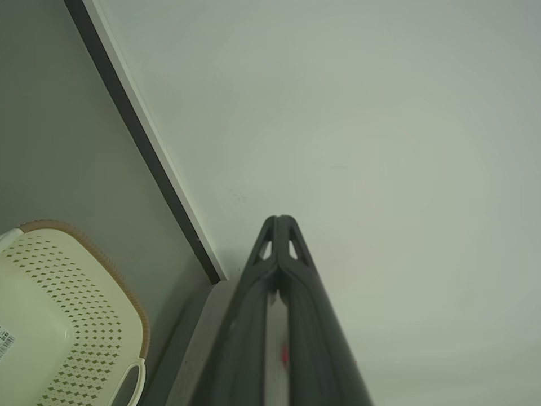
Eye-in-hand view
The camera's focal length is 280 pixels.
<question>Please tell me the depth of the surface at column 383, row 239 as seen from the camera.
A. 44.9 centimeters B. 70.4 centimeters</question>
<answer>B. 70.4 centimeters</answer>
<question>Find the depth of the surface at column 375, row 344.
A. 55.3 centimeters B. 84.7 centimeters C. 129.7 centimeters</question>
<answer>B. 84.7 centimeters</answer>
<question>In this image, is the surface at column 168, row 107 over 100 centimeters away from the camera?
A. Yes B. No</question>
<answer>B. No</answer>
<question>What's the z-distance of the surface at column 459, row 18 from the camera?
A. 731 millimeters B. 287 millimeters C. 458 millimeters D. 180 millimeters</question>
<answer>C. 458 millimeters</answer>
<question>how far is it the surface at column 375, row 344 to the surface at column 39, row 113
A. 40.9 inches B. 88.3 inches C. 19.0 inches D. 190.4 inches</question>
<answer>A. 40.9 inches</answer>
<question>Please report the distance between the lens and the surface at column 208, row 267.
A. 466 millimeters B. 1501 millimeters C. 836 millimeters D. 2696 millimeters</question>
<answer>C. 836 millimeters</answer>
